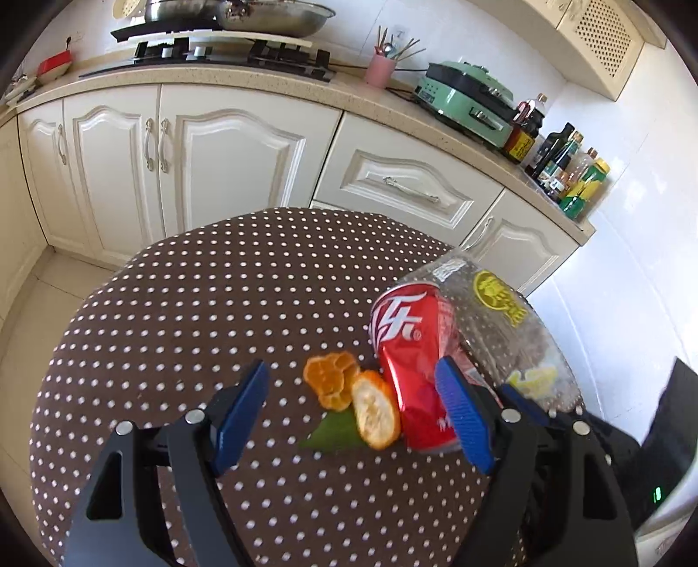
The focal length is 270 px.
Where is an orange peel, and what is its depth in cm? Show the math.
Location: (333, 378)
Edges: (321, 407), (336, 352)
Apparent span = √((336 − 321)² + (407 − 352)²) = 57 px
Actual span ≈ 3.4 cm
Distance from the camera = focal length × actual span / apparent span = 270 × 3.4 / 57 = 16.1 cm
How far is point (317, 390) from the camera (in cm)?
14.6
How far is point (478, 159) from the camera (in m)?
0.48
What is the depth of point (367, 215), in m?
0.29
